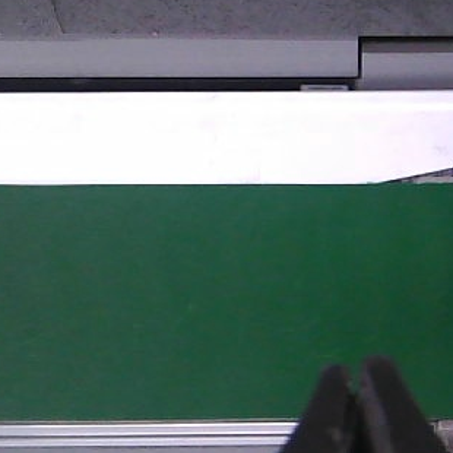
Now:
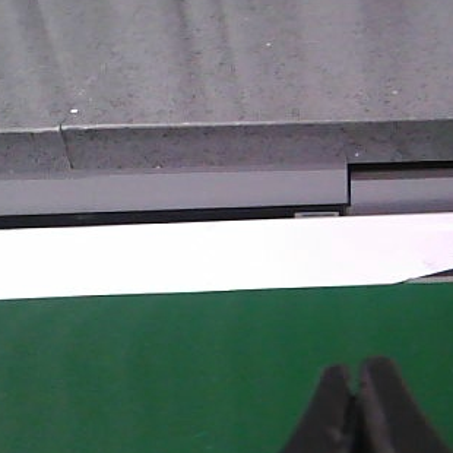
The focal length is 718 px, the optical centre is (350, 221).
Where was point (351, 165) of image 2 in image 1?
[362, 38]
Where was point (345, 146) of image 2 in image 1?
[356, 17]
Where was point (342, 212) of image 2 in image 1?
[352, 86]
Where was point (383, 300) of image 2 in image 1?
[390, 200]
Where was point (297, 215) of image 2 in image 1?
[303, 88]
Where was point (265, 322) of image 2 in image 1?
[267, 221]
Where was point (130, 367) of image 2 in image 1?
[129, 265]
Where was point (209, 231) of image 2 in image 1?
[211, 104]
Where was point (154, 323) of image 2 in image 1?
[152, 218]
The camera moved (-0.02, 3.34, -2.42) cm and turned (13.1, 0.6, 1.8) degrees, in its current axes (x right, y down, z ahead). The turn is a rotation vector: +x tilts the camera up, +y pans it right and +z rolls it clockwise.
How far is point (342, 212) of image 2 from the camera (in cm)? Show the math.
In image 1: (352, 86)
Lens distortion: small
Corrected for the turn = (352, 86) rotated by (-13.1, -0.6, -1.8) degrees = (343, 252)
Shift in y = 252 - 212 = 40 px
Pixels from centre = 252 - 221 = 31 px
Depth = (focal length · move down - pixels from centre · move ahead) / shift = (718 · 3.34 - 31 · (-2.42)) / 40 = (2398.12 - (-75.02)) / 40 = 2473.14 / 40 = 61.8 cm
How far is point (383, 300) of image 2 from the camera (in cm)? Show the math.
In image 1: (390, 200)
Lens distortion: small
Corrected for the turn = (390, 200) rotated by (-13.1, -0.6, -1.8) degrees = (385, 365)
Shift in y = 365 - 300 = 65 px
Pixels from centre = 365 - 221 = 144 px
Depth = (focal length · move down - pixels from centre · move ahead) / shift = (718 · 3.34 - 144 · (-2.42)) / 65 = (2398.12 - (-348.48)) / 65 = 2746.6 / 65 = 42.3 cm
